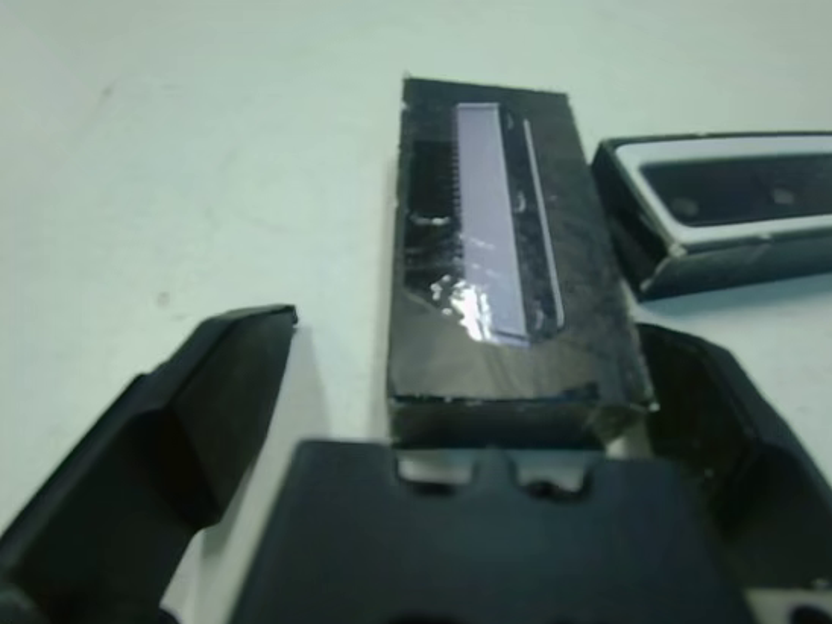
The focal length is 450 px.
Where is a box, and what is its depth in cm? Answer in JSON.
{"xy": [513, 340], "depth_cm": 9.4}
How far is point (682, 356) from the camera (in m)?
0.093
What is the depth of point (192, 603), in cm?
8.6
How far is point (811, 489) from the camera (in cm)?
6.5
